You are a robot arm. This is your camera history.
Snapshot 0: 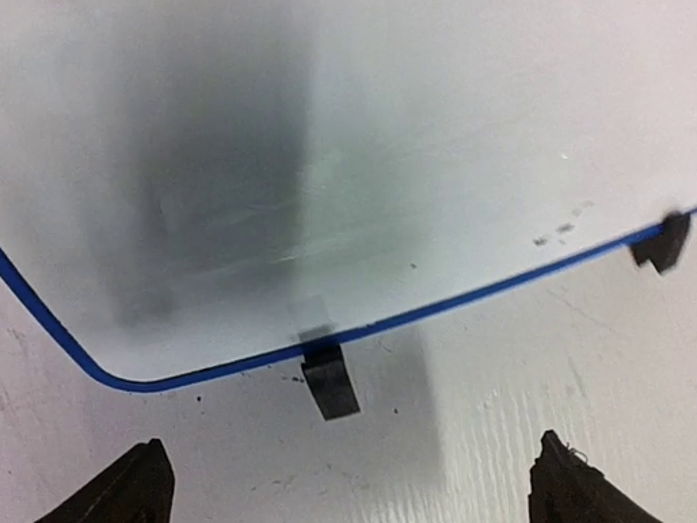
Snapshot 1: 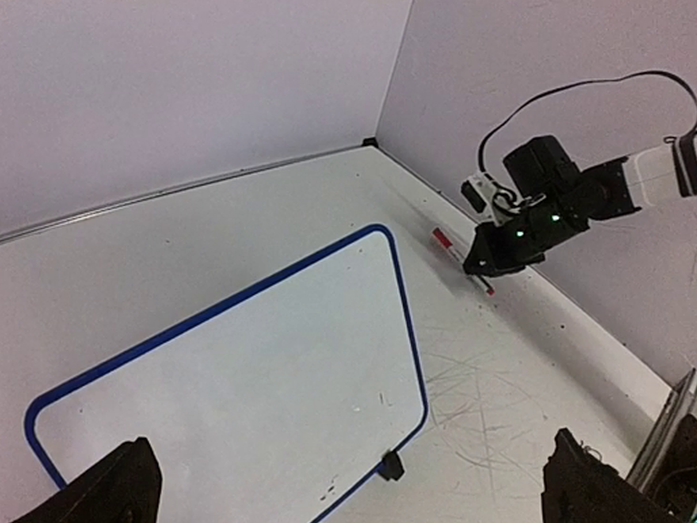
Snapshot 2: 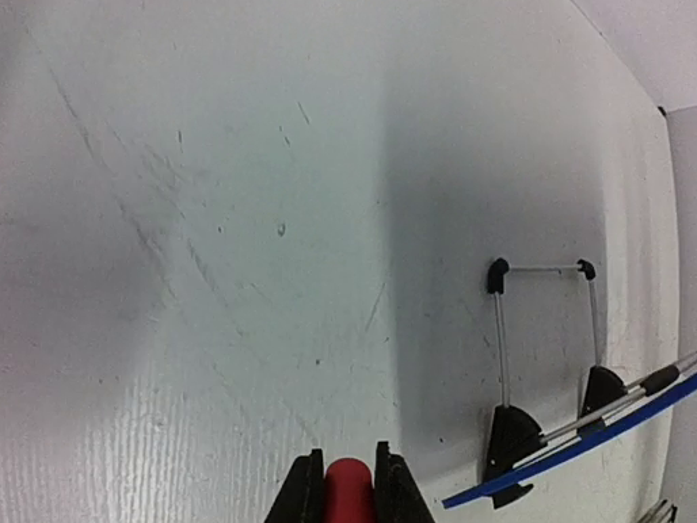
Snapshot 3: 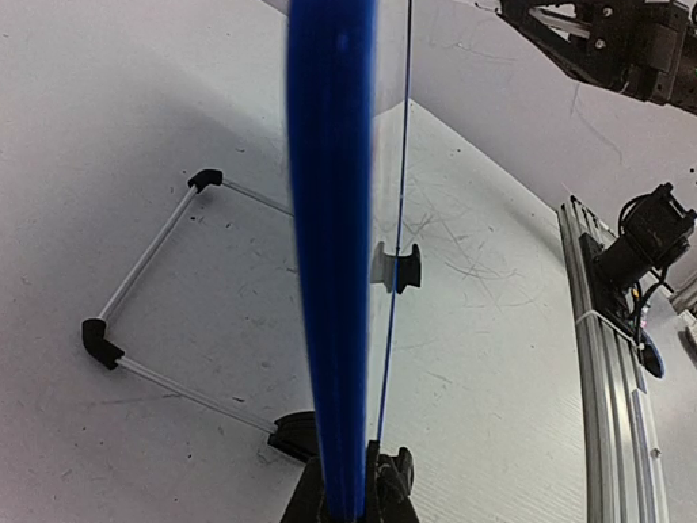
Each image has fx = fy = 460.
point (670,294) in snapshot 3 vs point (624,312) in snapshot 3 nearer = point (624,312) in snapshot 3
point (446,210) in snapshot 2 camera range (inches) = 11
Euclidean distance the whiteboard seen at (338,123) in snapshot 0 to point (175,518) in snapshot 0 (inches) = 6
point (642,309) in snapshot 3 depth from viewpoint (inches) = 20
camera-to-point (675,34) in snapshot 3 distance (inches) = 8
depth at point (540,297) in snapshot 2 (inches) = 14
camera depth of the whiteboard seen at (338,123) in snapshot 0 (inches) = 4
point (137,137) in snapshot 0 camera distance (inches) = 3
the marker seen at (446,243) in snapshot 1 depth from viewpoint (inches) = 27
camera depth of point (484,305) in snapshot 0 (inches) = 7
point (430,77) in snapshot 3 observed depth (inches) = 27
